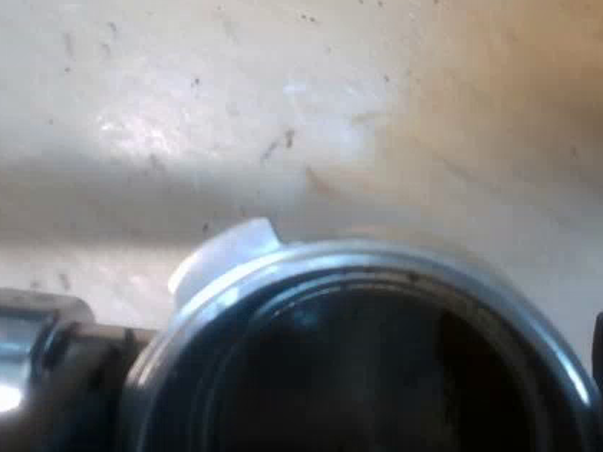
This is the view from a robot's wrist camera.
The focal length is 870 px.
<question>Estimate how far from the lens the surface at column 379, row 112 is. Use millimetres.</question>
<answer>195</answer>
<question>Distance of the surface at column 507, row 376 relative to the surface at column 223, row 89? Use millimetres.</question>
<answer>108</answer>
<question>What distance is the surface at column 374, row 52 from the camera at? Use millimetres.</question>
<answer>193</answer>
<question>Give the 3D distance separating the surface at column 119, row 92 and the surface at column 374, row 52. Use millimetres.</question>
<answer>59</answer>
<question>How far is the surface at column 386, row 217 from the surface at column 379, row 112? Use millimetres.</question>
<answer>24</answer>
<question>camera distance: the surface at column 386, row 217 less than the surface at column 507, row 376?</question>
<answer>No.</answer>
